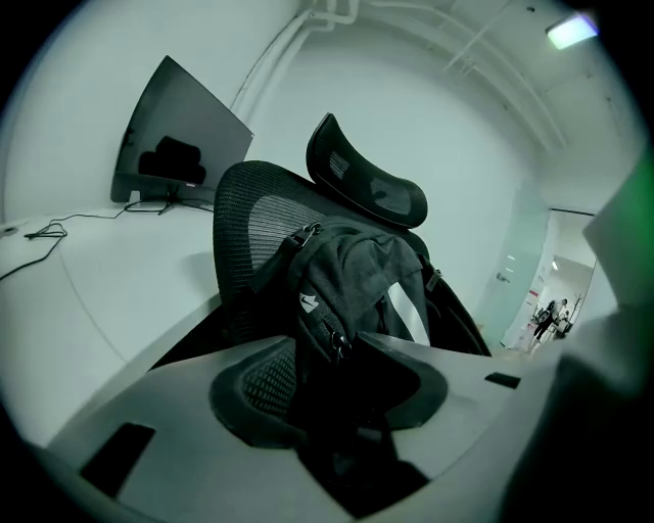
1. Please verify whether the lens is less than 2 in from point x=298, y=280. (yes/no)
No.
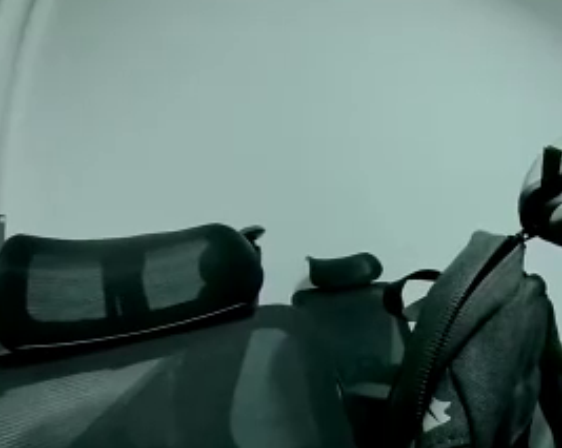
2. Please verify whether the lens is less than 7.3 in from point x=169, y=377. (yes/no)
No.
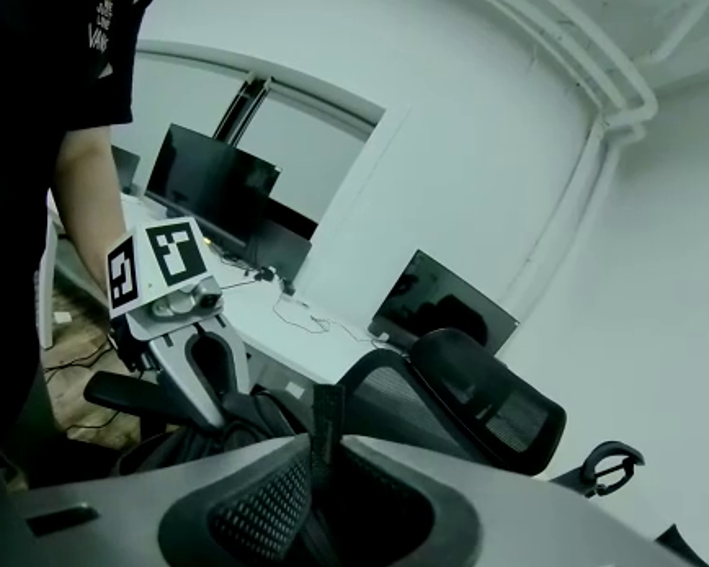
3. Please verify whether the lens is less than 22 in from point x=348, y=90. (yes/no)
No.
